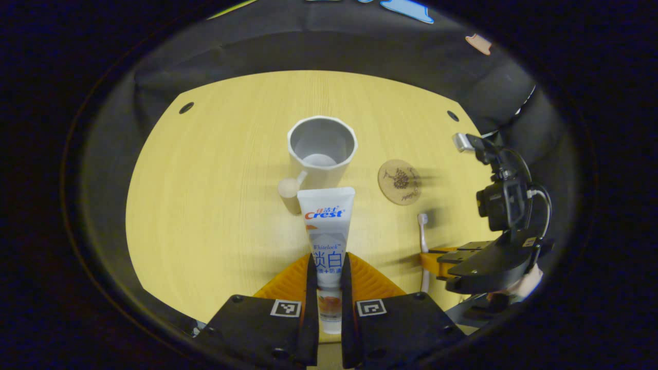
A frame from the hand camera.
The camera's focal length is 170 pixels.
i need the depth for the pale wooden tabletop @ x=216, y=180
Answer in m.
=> Around 0.308 m
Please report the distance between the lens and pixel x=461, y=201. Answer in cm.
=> Around 32.7 cm
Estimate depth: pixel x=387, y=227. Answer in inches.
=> Around 11.9 in
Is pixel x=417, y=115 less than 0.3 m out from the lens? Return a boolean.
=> False
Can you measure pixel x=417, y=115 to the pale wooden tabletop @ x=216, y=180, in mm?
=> Around 604 mm
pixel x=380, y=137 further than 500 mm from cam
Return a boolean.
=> False
